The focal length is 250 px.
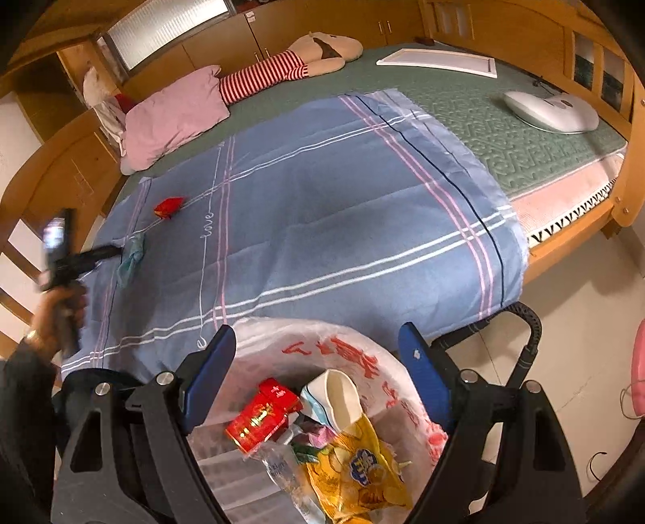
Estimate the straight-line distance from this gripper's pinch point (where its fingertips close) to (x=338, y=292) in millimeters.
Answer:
153

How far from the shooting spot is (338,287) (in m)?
0.284

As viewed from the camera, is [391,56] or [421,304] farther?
[391,56]

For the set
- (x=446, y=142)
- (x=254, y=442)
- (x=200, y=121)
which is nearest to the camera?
(x=254, y=442)

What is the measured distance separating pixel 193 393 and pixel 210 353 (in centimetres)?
2.1

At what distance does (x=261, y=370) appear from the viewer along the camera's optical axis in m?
0.278

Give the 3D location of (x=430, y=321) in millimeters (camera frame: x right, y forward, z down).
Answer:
(133, 269, 70)

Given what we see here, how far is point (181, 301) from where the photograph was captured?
0.336m

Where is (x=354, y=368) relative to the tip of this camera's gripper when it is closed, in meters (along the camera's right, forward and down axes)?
(0.032, 0.086, 0.062)

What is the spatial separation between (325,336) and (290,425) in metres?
0.157

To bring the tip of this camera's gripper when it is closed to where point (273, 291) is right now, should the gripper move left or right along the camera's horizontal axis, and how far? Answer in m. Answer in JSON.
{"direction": "left", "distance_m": 0.058}

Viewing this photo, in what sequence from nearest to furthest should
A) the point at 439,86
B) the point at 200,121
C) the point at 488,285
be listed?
the point at 488,285, the point at 439,86, the point at 200,121

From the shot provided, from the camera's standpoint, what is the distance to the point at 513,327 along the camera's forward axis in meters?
0.473

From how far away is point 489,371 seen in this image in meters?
0.450

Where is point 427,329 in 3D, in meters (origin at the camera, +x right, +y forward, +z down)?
(0.131, 0.275, 0.082)

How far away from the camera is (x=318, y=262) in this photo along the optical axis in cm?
30.7

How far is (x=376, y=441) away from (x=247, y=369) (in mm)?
167

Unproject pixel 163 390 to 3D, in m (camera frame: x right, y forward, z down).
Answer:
(-0.051, 0.061, 0.042)

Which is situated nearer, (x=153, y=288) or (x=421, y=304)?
(x=421, y=304)

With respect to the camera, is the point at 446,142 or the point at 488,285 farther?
the point at 446,142

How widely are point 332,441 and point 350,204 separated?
300mm

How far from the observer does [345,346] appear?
0.607 feet

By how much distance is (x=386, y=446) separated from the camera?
0.651ft

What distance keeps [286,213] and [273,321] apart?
0.198 m

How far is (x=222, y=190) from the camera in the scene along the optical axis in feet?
1.560

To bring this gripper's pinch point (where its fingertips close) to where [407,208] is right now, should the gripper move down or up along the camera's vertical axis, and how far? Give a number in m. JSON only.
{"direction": "up", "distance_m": 0.108}

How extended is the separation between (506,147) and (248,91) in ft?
3.431
